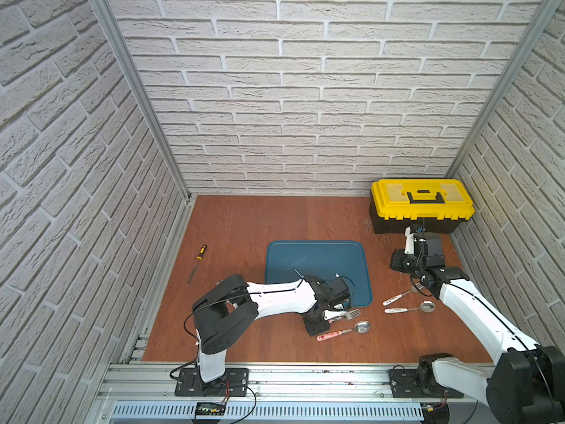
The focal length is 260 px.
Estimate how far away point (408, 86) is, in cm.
88.4
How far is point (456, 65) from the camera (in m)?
0.833
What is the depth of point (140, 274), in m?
0.926
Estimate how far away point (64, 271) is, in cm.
61.7
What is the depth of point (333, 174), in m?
1.175
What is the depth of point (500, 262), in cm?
88.7
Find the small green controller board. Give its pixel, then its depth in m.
(202, 408), 0.737 m
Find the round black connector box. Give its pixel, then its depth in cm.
(439, 414), 72.2 cm
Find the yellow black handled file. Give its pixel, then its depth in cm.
(202, 251), 103.1 cm
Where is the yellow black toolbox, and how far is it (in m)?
(396, 205), 0.972 m
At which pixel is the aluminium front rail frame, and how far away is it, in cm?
(282, 400), 73.4 cm
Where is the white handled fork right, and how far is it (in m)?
(386, 302), 0.902 m
